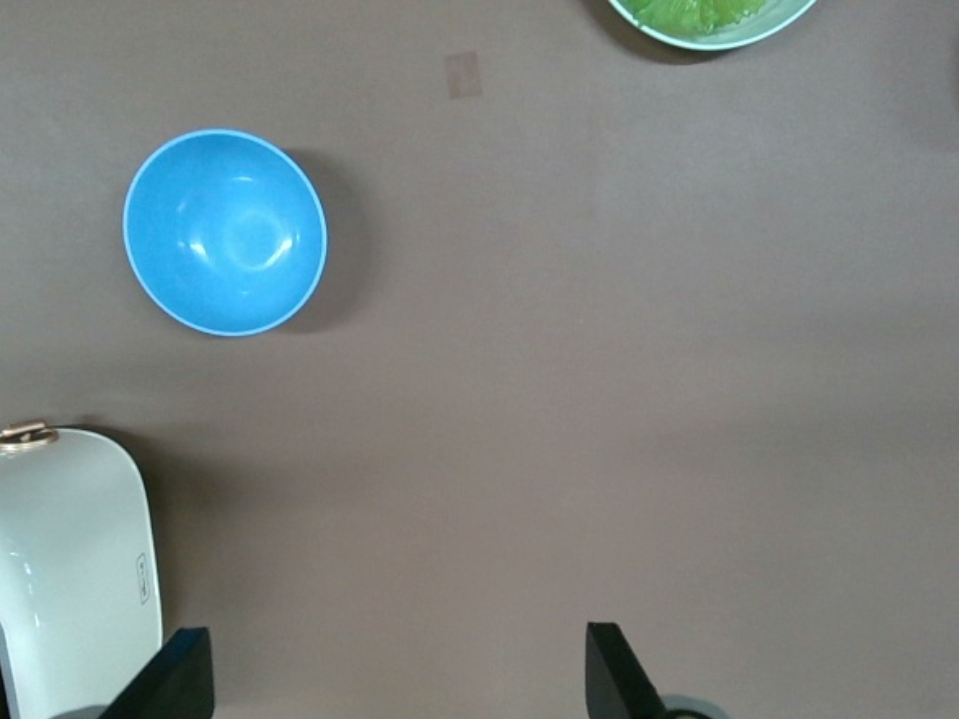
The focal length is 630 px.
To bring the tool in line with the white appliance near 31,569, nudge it left.
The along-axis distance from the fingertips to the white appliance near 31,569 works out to 205 mm.
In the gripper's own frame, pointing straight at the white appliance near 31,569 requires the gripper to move down.
